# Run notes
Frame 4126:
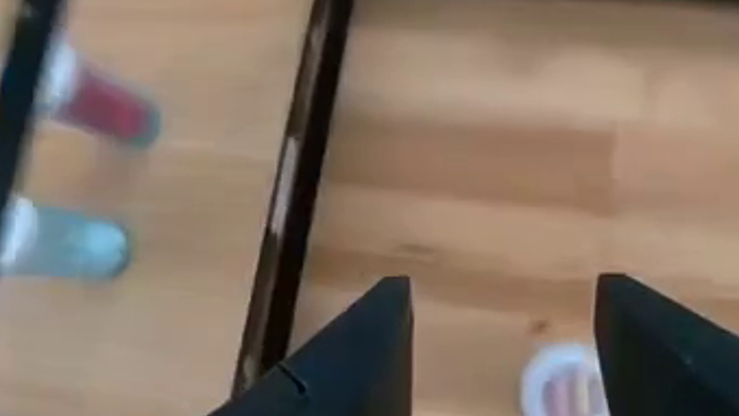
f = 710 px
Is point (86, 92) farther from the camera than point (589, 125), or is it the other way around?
point (589, 125)

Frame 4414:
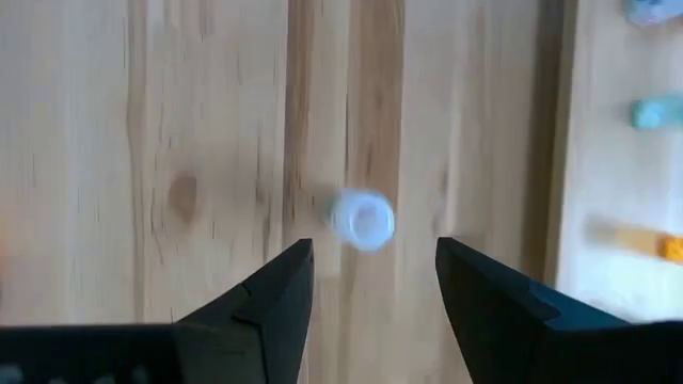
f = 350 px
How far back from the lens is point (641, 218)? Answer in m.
0.280

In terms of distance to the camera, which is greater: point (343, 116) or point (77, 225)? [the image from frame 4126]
point (343, 116)

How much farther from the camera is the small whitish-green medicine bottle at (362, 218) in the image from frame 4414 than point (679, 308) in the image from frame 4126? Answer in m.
0.168

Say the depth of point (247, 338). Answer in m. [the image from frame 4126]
0.272

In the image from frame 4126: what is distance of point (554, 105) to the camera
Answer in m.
0.301

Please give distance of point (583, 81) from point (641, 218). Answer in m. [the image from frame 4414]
0.126

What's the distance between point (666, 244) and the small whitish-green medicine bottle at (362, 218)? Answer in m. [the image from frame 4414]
0.258

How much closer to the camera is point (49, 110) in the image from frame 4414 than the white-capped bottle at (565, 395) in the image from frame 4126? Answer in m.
0.076

